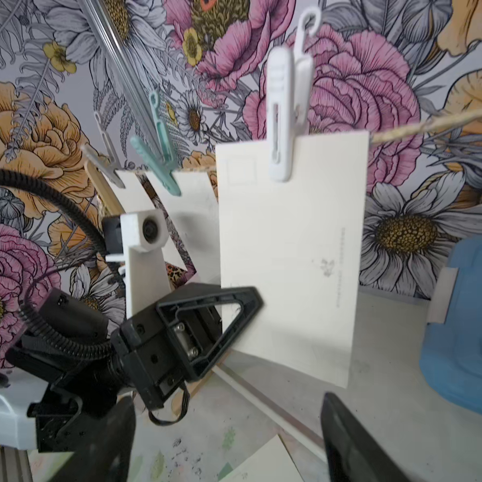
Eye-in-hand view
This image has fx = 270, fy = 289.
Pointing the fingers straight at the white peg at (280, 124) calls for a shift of 0.03 m to the right and 0.08 m up.
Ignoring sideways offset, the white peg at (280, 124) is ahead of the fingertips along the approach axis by 0.09 m.
